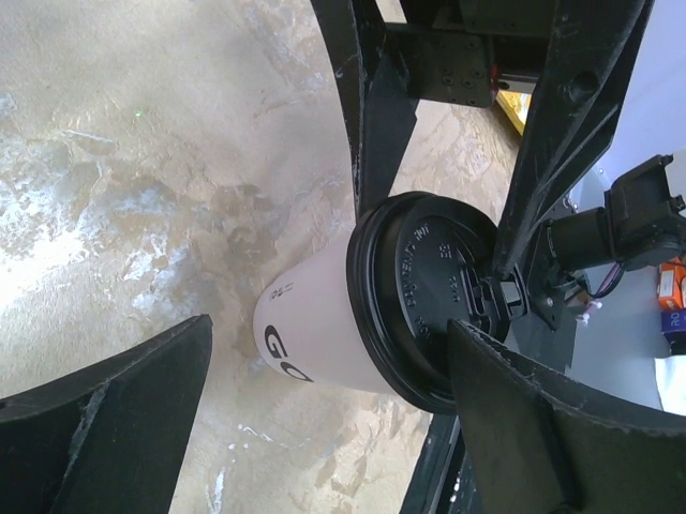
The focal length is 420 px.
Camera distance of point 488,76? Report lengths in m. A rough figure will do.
Roughly 0.18 metres from the viewpoint.
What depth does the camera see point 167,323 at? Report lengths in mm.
Estimated at 204 millimetres.
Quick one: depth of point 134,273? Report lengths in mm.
Around 200 millimetres.
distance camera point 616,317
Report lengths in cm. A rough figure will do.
58 centimetres, roughly.
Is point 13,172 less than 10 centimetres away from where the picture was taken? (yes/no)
No
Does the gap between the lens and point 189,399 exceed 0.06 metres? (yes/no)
Yes
